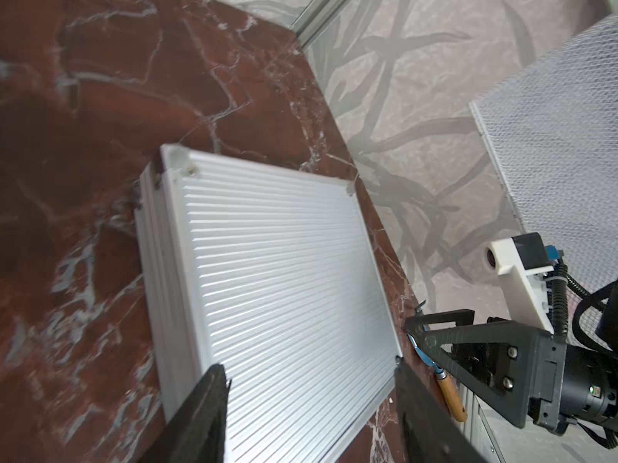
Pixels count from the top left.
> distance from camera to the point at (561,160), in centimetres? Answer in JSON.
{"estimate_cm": 35.2}
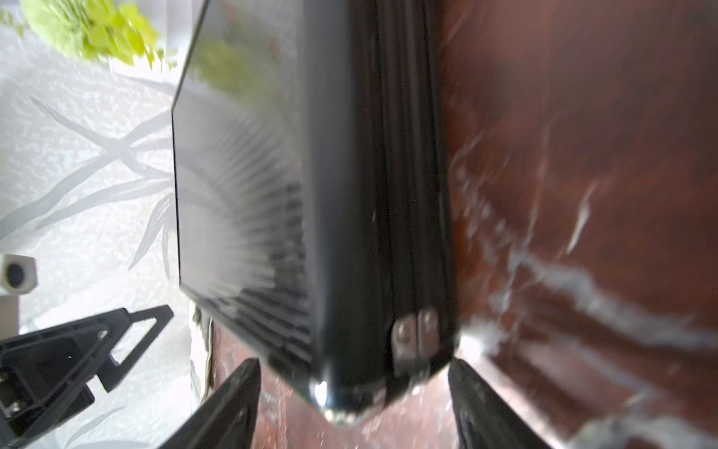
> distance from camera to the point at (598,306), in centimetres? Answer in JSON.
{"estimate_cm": 7.4}
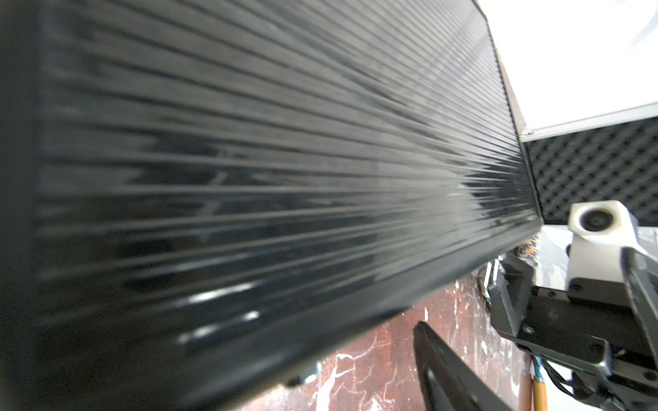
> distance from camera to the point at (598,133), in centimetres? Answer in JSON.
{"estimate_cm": 35.7}
